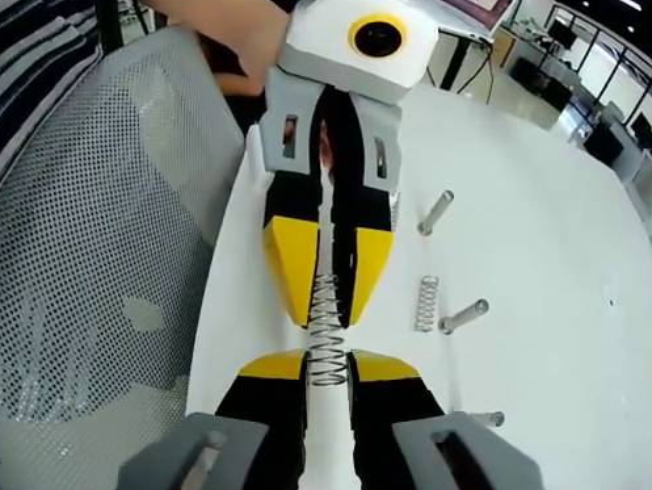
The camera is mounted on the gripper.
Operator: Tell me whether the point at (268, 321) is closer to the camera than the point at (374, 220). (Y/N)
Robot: N.
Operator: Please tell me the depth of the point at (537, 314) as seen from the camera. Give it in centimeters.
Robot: 24.8 cm.
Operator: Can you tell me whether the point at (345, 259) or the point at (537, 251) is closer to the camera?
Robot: I'd say the point at (345, 259).
